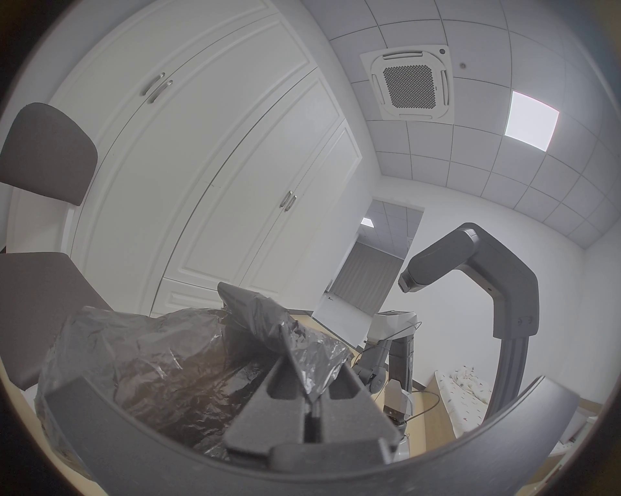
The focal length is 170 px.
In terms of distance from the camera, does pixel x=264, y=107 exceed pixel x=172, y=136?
Yes.
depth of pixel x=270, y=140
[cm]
69.5 cm.
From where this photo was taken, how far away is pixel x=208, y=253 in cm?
69.3 cm.
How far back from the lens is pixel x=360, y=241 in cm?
635.1 cm.
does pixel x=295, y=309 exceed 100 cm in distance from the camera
Yes.
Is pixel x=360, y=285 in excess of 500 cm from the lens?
Yes.
